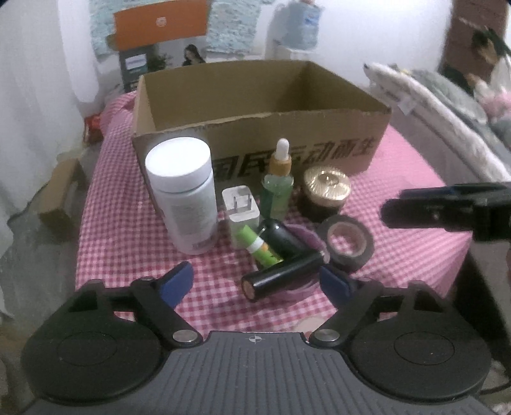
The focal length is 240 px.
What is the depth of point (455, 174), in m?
0.515
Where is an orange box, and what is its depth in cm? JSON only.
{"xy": [178, 19], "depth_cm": 78.5}
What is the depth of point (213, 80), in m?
0.357
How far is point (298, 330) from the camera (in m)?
0.192
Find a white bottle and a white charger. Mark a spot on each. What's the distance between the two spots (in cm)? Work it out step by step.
White bottle: pixel (178, 166), depth ≈ 16.7 cm
White charger: pixel (242, 211), depth ≈ 22.2 cm
Gap across the image ≈ 5.4 cm
Depth gap = 22.2 - 16.7 = 5.5 cm
Distance = √(gap across the image² + depth gap²) = √(5.4² + 5.5²) = 7.7 cm
